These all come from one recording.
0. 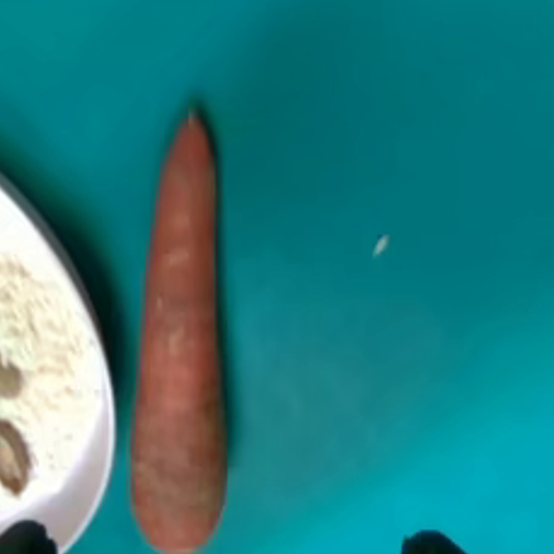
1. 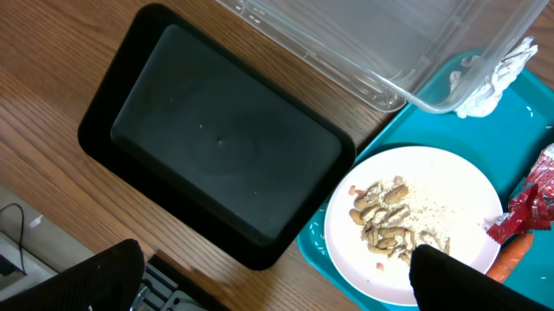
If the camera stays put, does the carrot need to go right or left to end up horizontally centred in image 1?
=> left
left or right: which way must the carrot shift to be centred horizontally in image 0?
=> right
